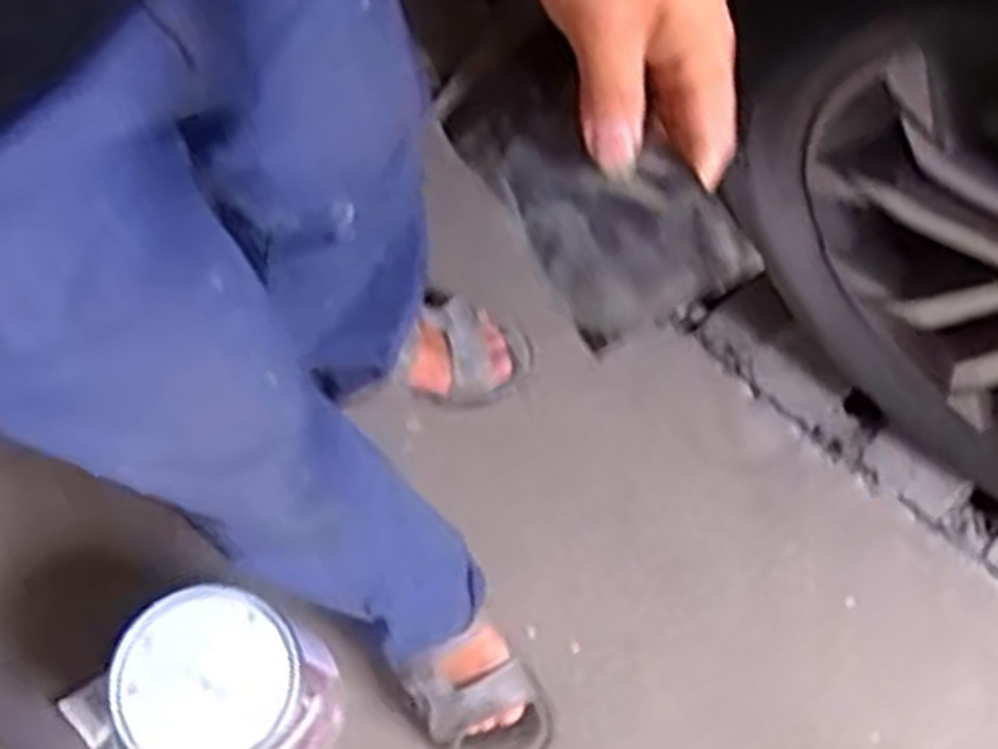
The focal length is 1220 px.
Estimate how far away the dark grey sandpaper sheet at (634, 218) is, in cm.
47.7
